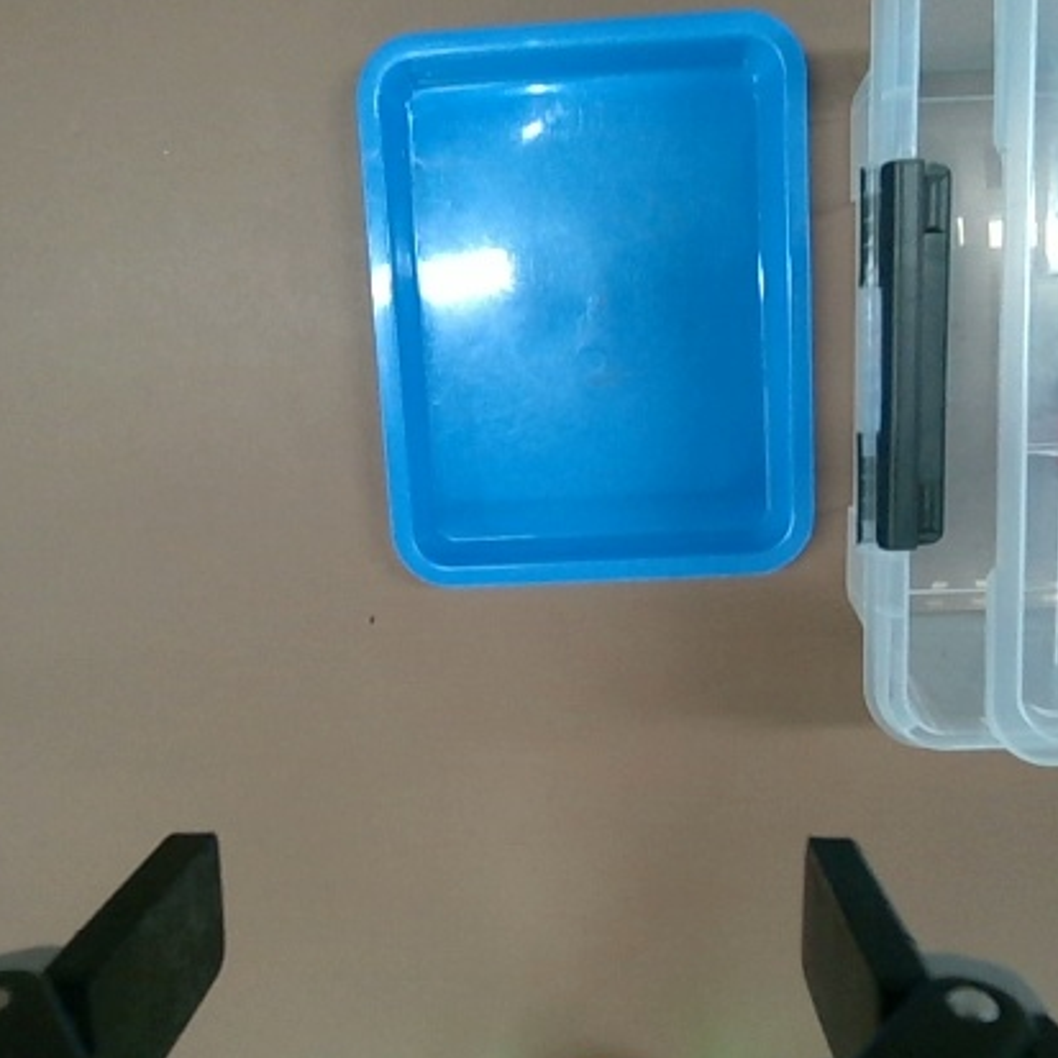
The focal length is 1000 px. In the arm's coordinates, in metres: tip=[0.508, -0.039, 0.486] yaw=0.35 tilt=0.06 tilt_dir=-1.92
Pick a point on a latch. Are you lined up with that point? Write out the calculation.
Latch: at (915, 354)
Where the gripper would land: (588, 514)
Offset right in the picture ≈ 0.158 m
Offset up in the picture ≈ 0.095 m
Picture right, in the arm's axes = (cos(yaw), sin(yaw)) = (cos(0.35), sin(0.35)) = (0.939, 0.343)
Picture up, in the arm's axes = (-sin(yaw), cos(yaw)) = (-0.343, 0.939)
Move = offset right · picture right + offset up · picture up = 0.158 · (0.939, 0.343) + 0.095 · (-0.343, 0.939) = (0.116, 0.143) m
Goal = tip + move = (0.508, -0.039) + (0.116, 0.143) = (0.624, 0.104) m
Length of the move = √(0.116² + 0.143²) = 0.184 m
Lined up (within 0.02 m)? 0.184 ≥ 0.02, so no
